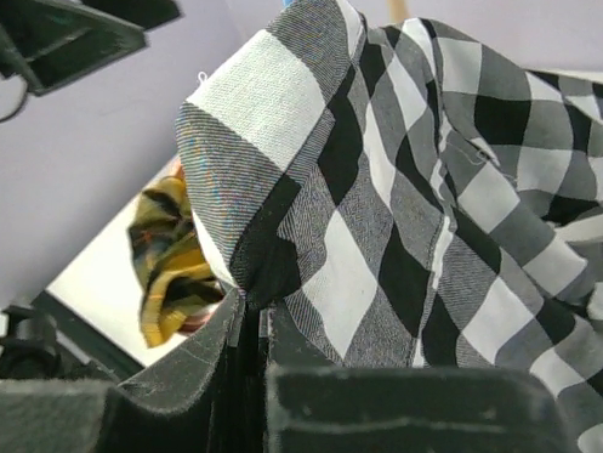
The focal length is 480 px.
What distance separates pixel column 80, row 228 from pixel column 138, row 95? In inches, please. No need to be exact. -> About 11 inches, straight-line.
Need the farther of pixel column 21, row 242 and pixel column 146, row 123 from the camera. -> Pixel column 146, row 123 lies farther out.
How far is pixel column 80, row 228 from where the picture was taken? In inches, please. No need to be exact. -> It's about 36 inches away.
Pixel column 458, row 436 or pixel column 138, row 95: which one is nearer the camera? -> Pixel column 458, row 436 sits closer.
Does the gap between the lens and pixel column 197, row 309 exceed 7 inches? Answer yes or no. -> Yes.
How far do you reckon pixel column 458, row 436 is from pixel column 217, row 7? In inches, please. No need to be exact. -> They're about 45 inches apart.
